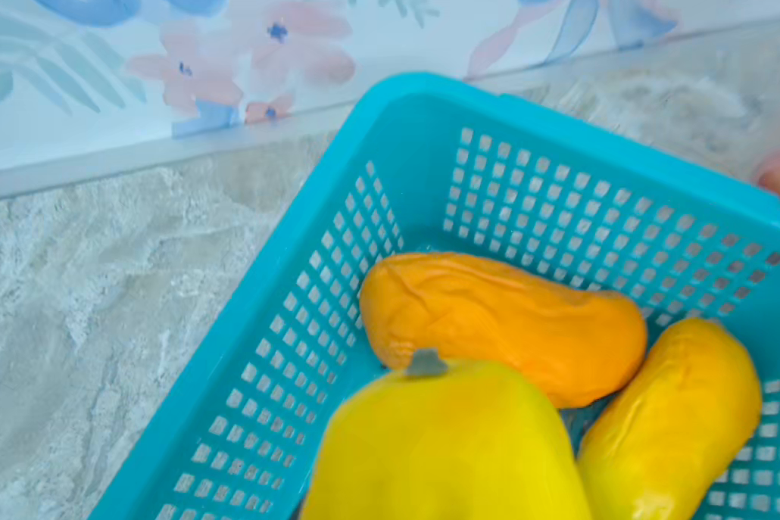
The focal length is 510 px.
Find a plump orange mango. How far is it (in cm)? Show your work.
Location: (452, 304)
Opposite edges: (360, 294), (640, 361)
Span in pixels = √((640 - 360)² + (361 - 294)²) = 288 px
True span ≈ 15.0 cm
Depth = focal length · true span / span in pixels = 510 · 15.0 / 288 = 26.6 cm
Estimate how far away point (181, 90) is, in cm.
35.5
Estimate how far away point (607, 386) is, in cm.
26.0
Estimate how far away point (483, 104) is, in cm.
25.8
